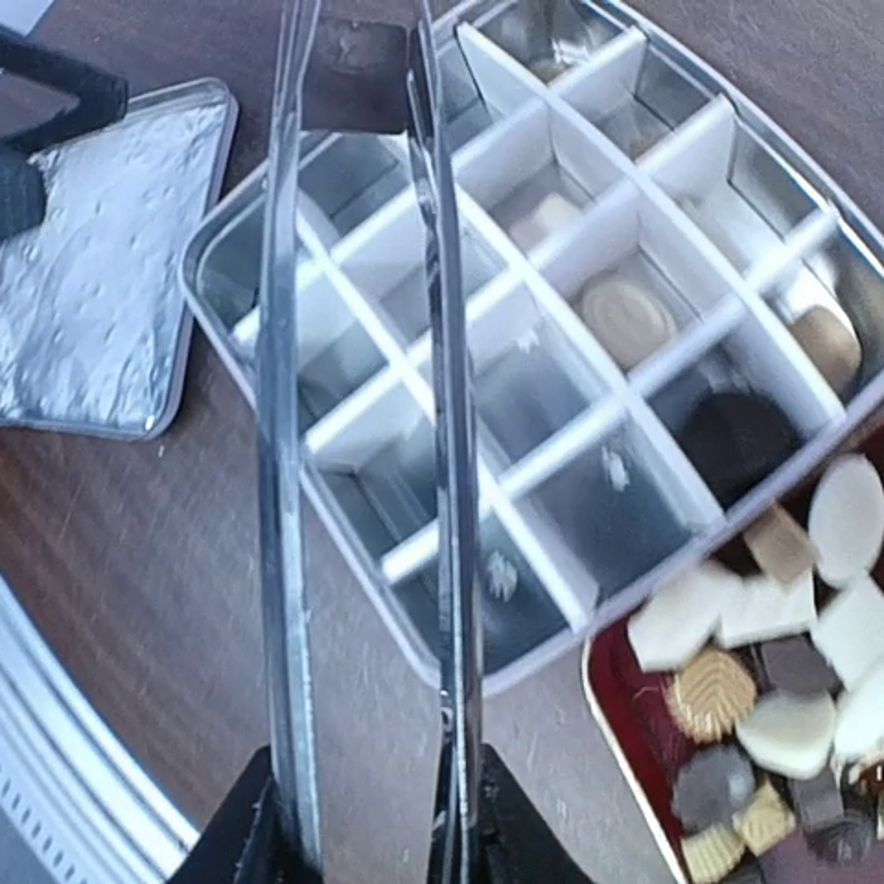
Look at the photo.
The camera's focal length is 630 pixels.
Operator: Is the tray located at (597, 501) neither right of the centre nor in the exact middle of the photo? Return JSON.
Robot: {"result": "no"}
Operator: If this photo were rotated 180 degrees, which side would the tray located at (597, 501) be on, left or right? Return JSON.
Robot: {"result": "left"}
